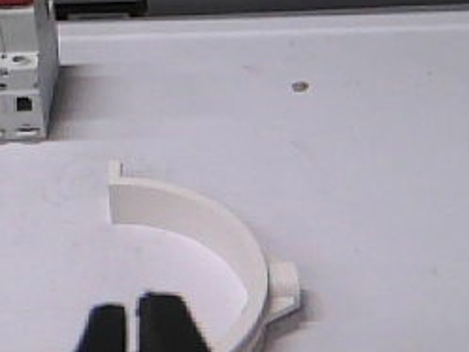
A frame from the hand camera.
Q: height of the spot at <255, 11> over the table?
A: around 0.0 inches
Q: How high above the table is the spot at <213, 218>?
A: around 0.6 inches
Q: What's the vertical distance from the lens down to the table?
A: around 9.8 inches
